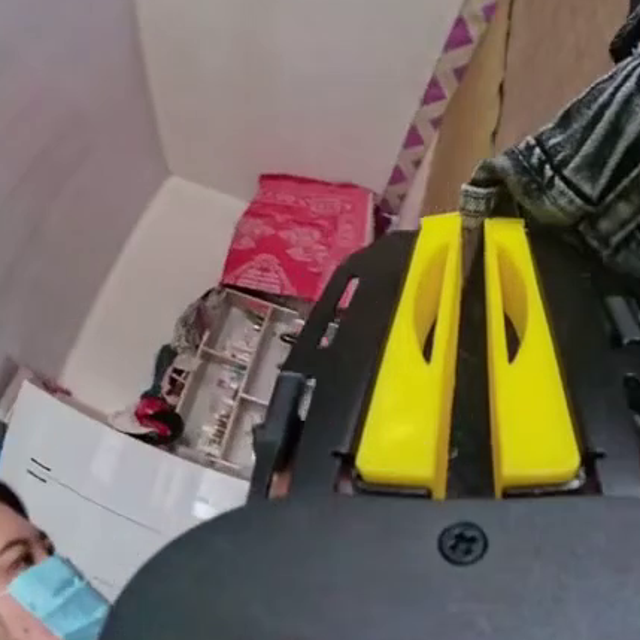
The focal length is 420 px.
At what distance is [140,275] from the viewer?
3427 mm

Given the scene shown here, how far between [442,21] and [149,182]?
2.737 meters

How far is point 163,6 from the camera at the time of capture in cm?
212.5

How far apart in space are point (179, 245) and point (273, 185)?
3.190 feet

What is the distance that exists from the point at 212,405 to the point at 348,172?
6.311 feet

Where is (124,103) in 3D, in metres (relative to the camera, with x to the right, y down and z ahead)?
(-1.462, -1.346, 2.639)

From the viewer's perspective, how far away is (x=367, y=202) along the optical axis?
302.5 cm

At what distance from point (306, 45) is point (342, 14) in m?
0.315

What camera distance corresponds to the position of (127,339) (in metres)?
3.276

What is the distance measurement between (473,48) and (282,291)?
198.0cm

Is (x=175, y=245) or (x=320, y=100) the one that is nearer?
(x=320, y=100)

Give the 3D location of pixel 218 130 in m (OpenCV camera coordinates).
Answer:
(-0.823, -1.326, 2.980)

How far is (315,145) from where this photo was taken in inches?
110.20

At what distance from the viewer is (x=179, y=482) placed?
239.3cm

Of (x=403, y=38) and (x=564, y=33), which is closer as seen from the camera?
(x=564, y=33)

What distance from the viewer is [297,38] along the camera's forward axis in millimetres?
2045

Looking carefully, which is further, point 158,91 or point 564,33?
point 158,91

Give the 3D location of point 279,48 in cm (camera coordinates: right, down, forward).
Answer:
(-33.1, -149.8, 214.4)

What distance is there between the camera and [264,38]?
83.17 inches

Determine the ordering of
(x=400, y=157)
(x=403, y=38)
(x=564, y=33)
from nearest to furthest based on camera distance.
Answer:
(x=564, y=33) < (x=403, y=38) < (x=400, y=157)

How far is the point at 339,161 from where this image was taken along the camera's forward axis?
2.875 m

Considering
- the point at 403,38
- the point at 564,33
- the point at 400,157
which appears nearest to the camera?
the point at 564,33

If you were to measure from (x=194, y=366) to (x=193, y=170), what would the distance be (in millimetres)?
1632
